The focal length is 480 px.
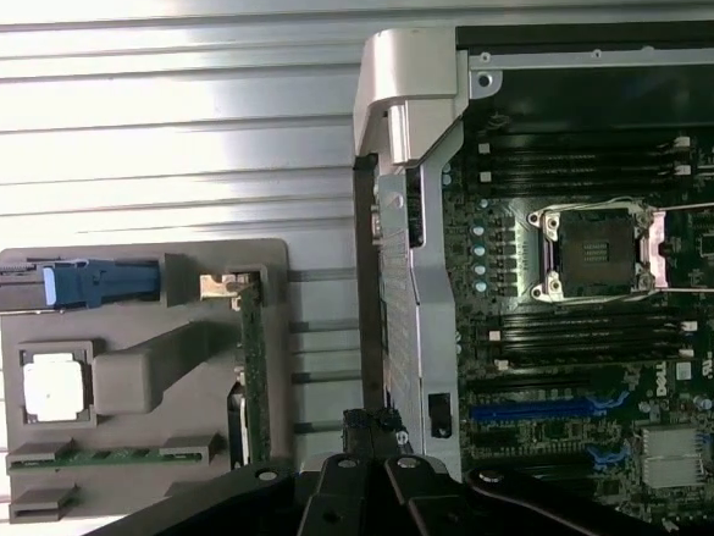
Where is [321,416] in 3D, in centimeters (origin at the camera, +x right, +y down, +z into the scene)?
(-2.8, 11.7, 37.5)

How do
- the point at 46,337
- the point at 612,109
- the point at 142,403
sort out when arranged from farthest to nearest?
the point at 46,337 > the point at 612,109 > the point at 142,403

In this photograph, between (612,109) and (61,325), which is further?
(61,325)

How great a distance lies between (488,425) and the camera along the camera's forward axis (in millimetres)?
362

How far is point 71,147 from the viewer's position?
0.362m

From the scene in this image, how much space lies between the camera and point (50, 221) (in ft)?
1.188

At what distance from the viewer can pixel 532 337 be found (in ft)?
1.185

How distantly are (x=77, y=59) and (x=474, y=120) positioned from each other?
0.300 meters

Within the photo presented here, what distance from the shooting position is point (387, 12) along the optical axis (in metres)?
0.369

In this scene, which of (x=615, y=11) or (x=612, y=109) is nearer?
(x=612, y=109)

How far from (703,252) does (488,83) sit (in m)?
0.270

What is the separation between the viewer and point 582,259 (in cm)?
36.3

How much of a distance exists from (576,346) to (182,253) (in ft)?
1.006

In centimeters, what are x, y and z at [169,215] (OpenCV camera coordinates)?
(-14.5, -4.0, 36.7)

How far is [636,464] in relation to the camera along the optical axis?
1.207 feet

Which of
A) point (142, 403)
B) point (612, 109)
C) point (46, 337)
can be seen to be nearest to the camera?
point (142, 403)

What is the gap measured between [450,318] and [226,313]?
21.2 cm

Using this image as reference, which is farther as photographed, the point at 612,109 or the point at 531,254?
the point at 531,254

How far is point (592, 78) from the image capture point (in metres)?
0.230

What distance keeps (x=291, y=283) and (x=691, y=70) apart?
27.4cm

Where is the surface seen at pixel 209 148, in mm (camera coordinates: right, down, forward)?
(-113, -92, 367)

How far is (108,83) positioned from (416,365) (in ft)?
1.053

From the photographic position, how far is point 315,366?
0.375 m
